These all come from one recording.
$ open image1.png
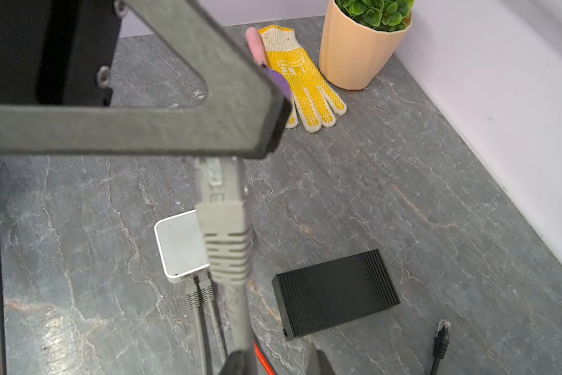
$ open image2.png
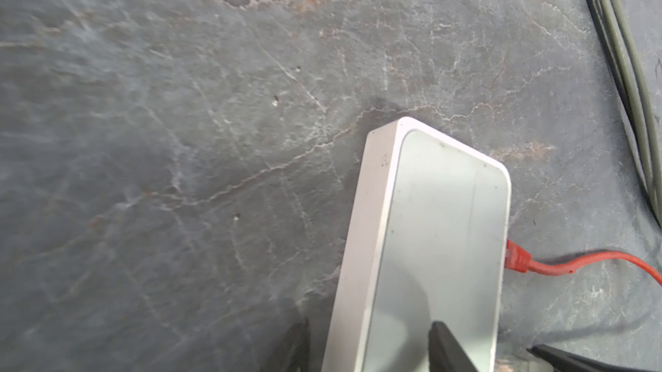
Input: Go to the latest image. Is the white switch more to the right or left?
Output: Right
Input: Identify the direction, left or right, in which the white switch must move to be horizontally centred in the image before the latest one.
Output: Right
